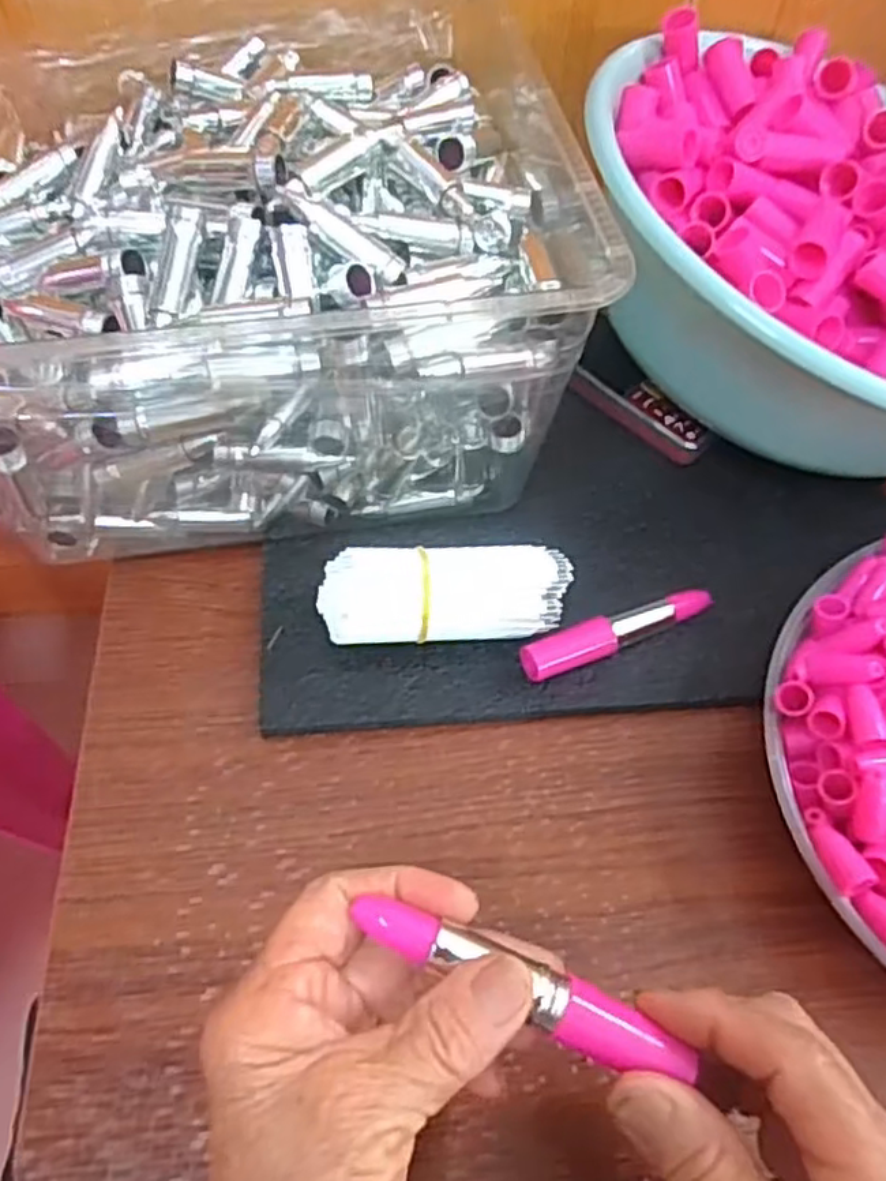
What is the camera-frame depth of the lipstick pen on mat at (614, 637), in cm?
39.3
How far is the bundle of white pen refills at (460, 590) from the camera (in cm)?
38.2
